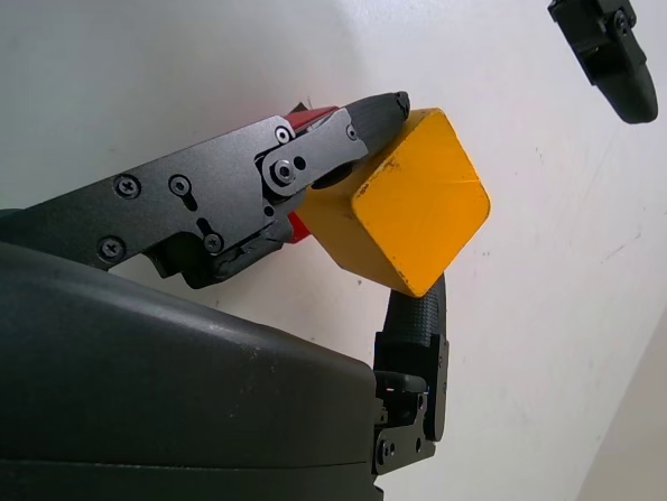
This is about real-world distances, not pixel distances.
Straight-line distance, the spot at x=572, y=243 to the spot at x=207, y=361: 45 cm.
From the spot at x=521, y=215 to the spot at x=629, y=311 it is 28 cm.
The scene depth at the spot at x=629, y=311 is 54 cm.
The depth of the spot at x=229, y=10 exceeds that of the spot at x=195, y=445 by 15 cm.
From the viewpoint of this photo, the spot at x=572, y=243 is 43 cm away.
